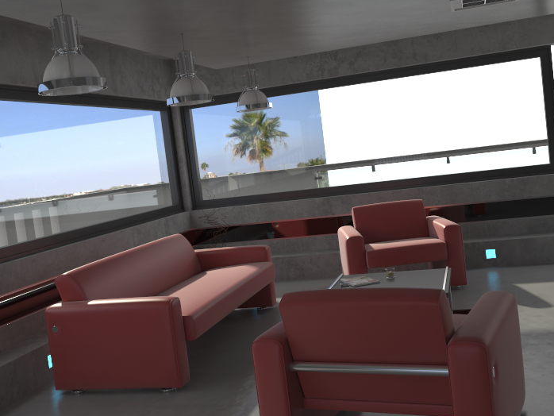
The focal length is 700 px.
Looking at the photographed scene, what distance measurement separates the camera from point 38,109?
6593 millimetres

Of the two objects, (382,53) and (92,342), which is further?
(382,53)

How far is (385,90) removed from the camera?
29.1 ft

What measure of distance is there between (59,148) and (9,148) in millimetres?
793

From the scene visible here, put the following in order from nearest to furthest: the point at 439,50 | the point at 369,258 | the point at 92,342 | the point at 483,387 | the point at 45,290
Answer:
1. the point at 483,387
2. the point at 92,342
3. the point at 45,290
4. the point at 369,258
5. the point at 439,50

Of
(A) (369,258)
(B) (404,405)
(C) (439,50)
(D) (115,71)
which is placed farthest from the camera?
(C) (439,50)

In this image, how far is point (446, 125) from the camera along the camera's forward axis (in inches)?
344

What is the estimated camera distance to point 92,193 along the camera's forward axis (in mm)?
7396

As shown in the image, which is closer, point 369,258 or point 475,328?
point 475,328

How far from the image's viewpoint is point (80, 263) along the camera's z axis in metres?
6.77

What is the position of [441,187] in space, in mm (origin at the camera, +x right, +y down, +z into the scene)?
(2003, -247, 8642)

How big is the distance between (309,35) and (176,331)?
3137mm

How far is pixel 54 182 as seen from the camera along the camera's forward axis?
265 inches

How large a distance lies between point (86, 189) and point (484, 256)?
4.55 m

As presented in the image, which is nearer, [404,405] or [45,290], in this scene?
[404,405]

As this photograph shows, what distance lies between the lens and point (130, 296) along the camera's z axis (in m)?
5.82

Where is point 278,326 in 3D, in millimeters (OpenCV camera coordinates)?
(6, 625, 3712)

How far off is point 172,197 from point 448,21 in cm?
431

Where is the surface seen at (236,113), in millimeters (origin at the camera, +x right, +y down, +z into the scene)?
(-537, -1259, 9409)

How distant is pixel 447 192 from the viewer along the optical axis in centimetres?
863

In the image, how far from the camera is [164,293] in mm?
6147

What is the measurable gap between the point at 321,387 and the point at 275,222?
18.7 ft

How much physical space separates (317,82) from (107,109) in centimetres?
273
